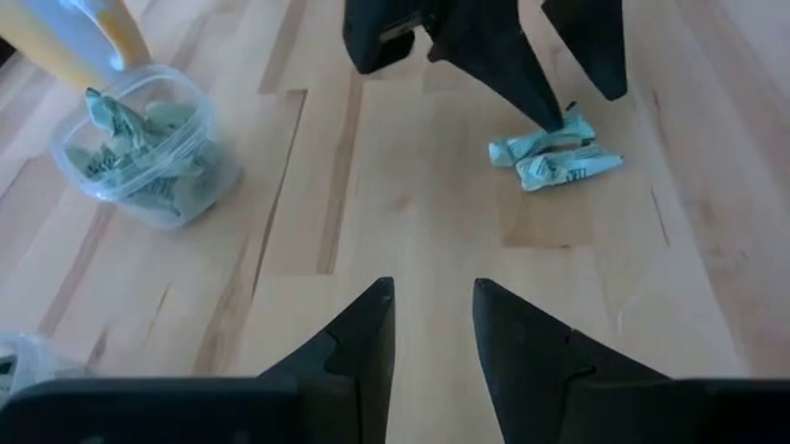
The z-distance from the camera to the pale green-and-white wrapper at column 549, row 168 is 21 centimeters.
The span of the pale green-and-white wrapper at column 549, row 168 along its longest direction is 5 centimeters.
